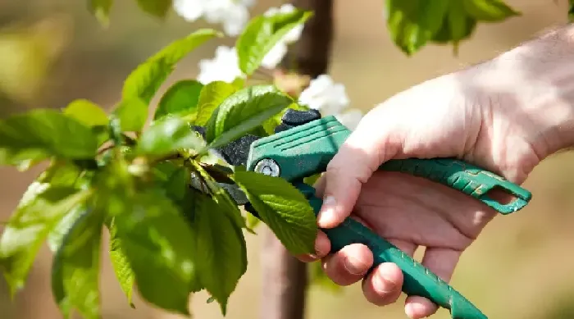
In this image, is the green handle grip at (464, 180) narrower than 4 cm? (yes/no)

Yes

